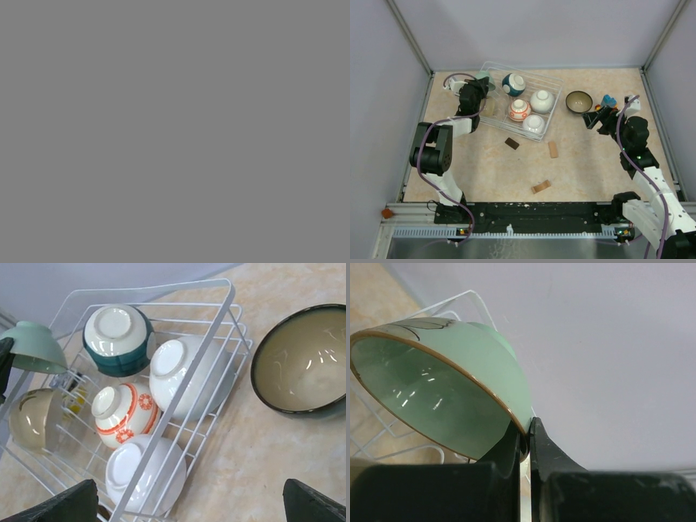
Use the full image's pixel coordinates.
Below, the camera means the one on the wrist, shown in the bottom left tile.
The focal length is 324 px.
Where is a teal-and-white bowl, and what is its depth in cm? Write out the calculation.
Location: (117, 339)
Endpoints: (114, 377), (121, 305)
Apparent size = sqrt((121 - 114)^2 + (377 - 305)^2) = 72 px
Actual size ≈ 10.7 cm
Depth = focal length * actual size / apparent size = 324 * 10.7 / 72 = 48.1 cm
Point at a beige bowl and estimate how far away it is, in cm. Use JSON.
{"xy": [34, 417], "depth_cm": 49.2}
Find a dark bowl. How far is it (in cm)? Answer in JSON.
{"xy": [315, 357], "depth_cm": 36.0}
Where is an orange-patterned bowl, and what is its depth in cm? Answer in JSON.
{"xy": [125, 414], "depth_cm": 43.9}
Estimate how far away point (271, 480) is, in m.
0.360
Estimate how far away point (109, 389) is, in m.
0.451
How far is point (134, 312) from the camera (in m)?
0.483
